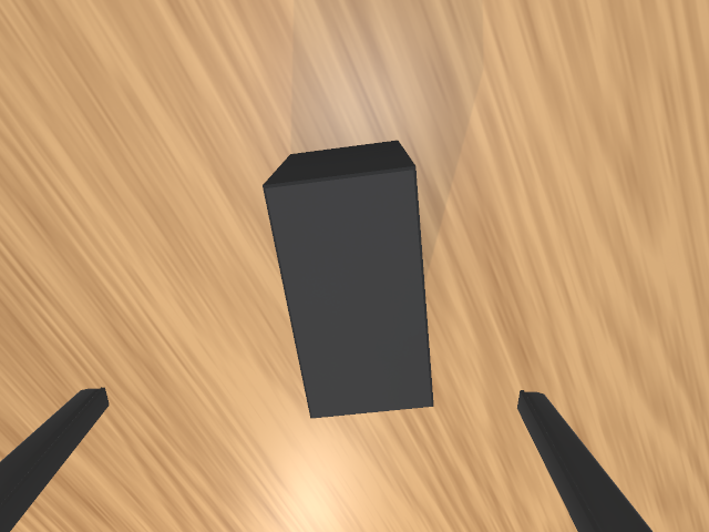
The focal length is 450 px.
Distance of the block near column 353, row 277 from the lens?
Answer:
It's about 14.8 cm away.
Where along the depth axis is the point at column 103, row 422, counting from the camera?
Answer:
It's 25.3 cm away.
What's the spatial distance between the block near column 353, row 277 and the point at column 511, row 27?
Answer:
About 11.9 cm.
What is the distance between the point at column 372, row 463 and the point at column 592, row 55, measured point to point?
Answer:
My estimate is 23.2 cm.
At what distance from the camera does the point at column 511, row 27 appear?
Answer:
Close to 17.7 cm.
Distance between the point at column 524, row 388 and the point at column 613, row 205 please
Answer:
~10.4 cm
is the camera less than 8 cm away from the point at column 592, row 55
Write 1 for yes and 0 for no.
Answer:
0
Estimate the true distance between the point at column 103, row 422 and the point at column 432, row 128.
Answer:
About 23.6 cm.
